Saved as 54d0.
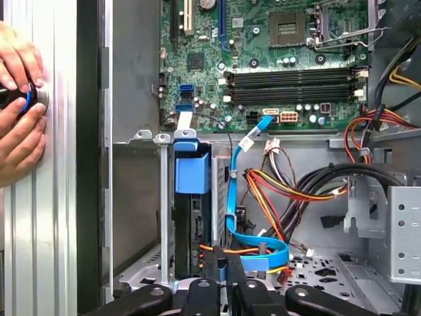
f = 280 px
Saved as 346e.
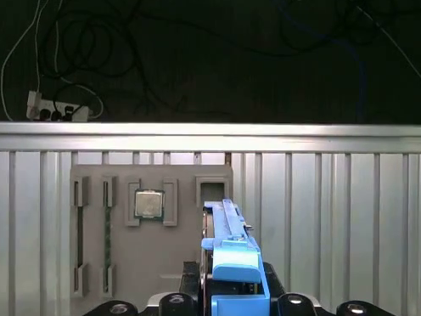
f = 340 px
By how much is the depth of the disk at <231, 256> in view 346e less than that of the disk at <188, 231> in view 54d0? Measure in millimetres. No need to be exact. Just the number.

83

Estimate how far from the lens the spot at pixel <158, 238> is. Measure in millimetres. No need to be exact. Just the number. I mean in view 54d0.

350

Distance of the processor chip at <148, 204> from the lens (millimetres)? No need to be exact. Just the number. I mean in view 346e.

416

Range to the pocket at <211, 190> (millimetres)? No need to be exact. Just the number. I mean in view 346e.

430

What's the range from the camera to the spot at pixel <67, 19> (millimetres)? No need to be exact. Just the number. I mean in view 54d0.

408

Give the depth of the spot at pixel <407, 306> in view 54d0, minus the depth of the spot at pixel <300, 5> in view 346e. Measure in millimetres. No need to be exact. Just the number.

-1053

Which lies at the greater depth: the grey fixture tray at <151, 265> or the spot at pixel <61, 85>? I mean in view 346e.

spot at pixel <61, 85>

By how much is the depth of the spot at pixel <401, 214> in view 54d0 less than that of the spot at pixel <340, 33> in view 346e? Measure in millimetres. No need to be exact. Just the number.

1082

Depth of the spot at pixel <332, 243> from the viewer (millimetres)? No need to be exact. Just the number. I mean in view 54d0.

335

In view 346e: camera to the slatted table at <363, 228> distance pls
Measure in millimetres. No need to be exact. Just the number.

447

